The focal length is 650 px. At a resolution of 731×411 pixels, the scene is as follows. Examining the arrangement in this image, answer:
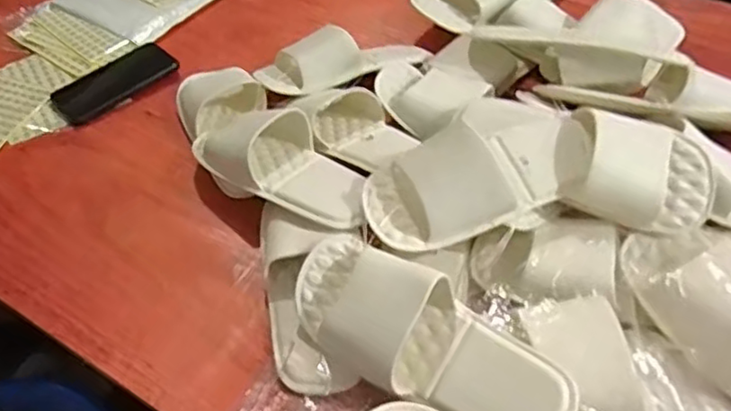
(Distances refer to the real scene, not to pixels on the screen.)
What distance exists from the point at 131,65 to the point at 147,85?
0.051 m

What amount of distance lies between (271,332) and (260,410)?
0.070 meters

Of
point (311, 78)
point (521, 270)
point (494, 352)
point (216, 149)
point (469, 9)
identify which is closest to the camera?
point (494, 352)

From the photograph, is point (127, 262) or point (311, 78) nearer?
point (127, 262)

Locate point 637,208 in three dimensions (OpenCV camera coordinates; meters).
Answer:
(0.237, 0.001, 0.616)

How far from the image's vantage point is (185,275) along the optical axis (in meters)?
0.622

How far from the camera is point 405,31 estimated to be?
0.952 metres

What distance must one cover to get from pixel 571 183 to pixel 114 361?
44.2 centimetres

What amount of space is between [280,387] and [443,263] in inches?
7.55

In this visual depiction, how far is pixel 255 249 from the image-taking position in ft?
2.120

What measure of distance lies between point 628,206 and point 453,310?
0.191 meters

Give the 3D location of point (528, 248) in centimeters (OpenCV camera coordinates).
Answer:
(14.7, 3.9, 62.8)

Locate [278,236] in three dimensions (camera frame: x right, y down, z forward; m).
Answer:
(-0.085, 0.029, 0.618)

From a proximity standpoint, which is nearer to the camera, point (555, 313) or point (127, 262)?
point (555, 313)

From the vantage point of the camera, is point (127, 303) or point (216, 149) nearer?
point (127, 303)

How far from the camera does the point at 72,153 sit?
70.2 cm

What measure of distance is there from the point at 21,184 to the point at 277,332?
0.355 m

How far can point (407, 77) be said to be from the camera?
2.559 feet

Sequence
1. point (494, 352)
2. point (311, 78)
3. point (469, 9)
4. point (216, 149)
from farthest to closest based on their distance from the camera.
point (469, 9) > point (311, 78) > point (216, 149) > point (494, 352)

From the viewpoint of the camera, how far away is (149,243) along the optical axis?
25.45 inches

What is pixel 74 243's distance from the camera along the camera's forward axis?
0.646 metres

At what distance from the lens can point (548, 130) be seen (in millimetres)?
658

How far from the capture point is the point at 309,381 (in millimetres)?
559
